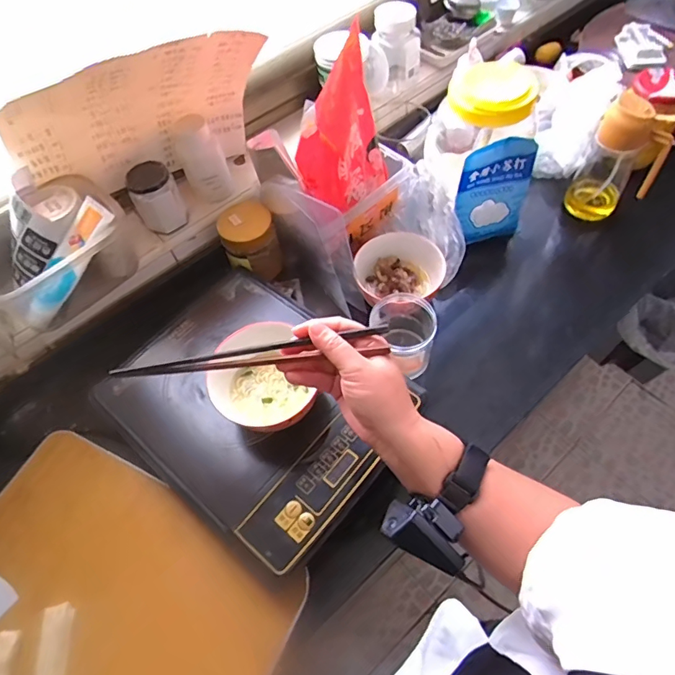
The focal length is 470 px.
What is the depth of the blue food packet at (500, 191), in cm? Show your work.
Opposite edges: (504, 138), (480, 241)
Physical size: about 15.6 cm
Size in the image = sqrt((504 - 480)^2 + (241 - 138)^2) = 106 px
Depth = focal length * physical size / size in the image = 470 * 15.6 / 106 = 69.2 cm
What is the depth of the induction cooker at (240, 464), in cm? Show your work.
Opposite edges: (162, 330), (347, 515)
Physical size: about 33.2 cm
Size in the image = sqrt((347 - 162)^2 + (515 - 330)^2) = 262 px
Depth = focal length * physical size / size in the image = 470 * 33.2 / 262 = 59.6 cm
